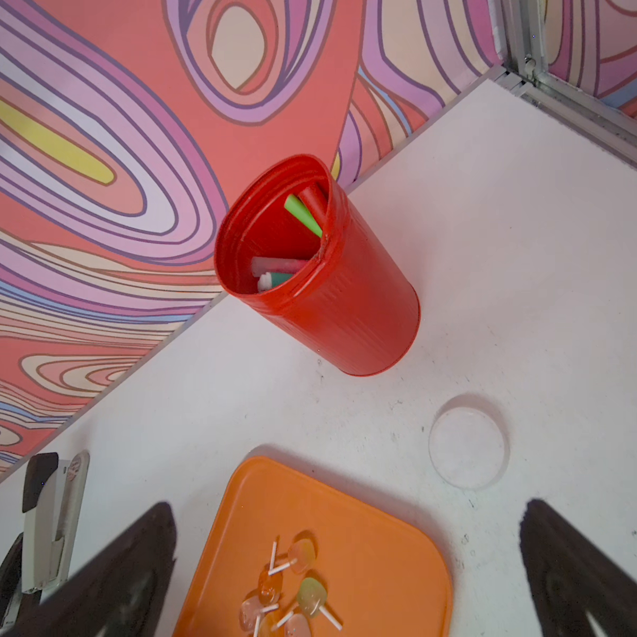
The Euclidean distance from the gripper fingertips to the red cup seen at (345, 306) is 16.5 centimeters.
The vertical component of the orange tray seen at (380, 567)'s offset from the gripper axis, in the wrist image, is 18.3 centimeters down.
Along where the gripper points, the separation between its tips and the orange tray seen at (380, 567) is 9.6 centimeters.
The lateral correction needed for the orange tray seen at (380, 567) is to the right.
